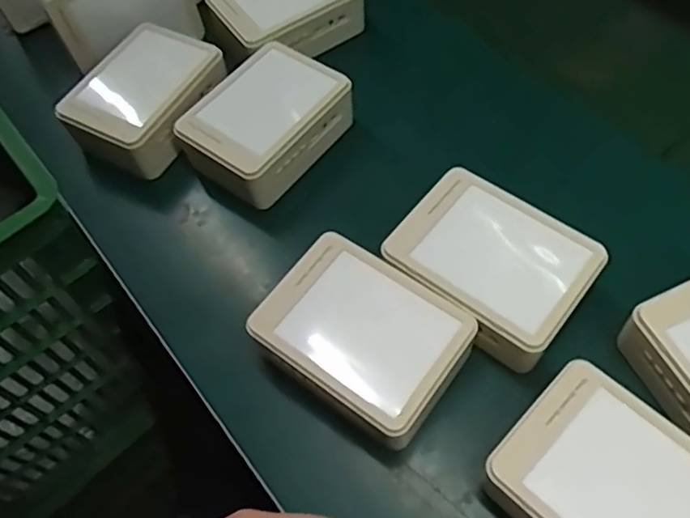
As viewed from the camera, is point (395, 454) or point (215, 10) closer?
point (395, 454)

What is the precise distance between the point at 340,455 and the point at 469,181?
234mm

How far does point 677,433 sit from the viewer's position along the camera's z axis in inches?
15.07

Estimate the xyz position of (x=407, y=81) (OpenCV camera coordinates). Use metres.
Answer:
(0.104, -0.296, 1.020)

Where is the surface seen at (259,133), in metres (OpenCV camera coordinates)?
(-0.088, -0.128, 0.629)

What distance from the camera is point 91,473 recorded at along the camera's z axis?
0.80 meters

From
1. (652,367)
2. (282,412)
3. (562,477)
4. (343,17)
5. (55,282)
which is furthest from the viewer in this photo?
(343,17)

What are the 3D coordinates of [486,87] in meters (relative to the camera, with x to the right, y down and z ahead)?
(0.241, -0.292, 1.044)

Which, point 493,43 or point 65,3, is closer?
point 65,3

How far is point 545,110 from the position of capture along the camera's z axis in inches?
42.15

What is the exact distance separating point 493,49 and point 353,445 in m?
0.79

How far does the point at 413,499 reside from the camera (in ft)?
1.39

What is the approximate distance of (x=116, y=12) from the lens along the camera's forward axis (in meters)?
0.66

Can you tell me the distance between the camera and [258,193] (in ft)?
1.76

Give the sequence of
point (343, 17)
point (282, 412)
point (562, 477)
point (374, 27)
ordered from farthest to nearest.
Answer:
point (374, 27) > point (343, 17) > point (282, 412) > point (562, 477)

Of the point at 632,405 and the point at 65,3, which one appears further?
the point at 65,3

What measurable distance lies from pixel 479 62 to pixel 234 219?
640 mm

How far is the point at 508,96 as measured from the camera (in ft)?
3.45

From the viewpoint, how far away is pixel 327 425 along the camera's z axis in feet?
1.51

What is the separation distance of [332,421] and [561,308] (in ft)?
0.61

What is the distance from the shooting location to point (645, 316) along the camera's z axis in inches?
16.68

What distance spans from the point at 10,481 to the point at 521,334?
0.66 metres

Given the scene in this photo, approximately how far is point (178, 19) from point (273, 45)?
0.21 meters
